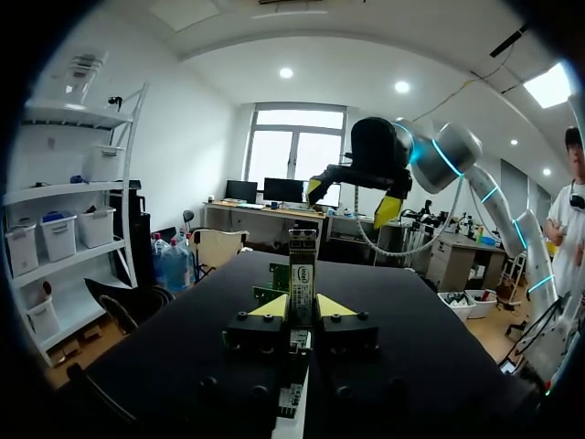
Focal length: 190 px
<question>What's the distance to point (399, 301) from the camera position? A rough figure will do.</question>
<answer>about 0.44 meters</answer>
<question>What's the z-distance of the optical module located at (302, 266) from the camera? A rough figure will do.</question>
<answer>about 0.11 meters</answer>
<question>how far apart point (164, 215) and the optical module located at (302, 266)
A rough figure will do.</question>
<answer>about 2.49 meters</answer>
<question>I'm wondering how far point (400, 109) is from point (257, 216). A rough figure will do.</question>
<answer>about 2.98 meters</answer>
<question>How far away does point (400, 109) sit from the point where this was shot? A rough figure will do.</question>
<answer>about 2.39 meters</answer>
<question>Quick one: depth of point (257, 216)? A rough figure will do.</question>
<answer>about 3.13 meters</answer>
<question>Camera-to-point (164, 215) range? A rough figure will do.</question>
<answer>about 1.93 meters</answer>
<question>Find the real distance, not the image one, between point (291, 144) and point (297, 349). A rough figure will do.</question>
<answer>about 3.34 meters</answer>
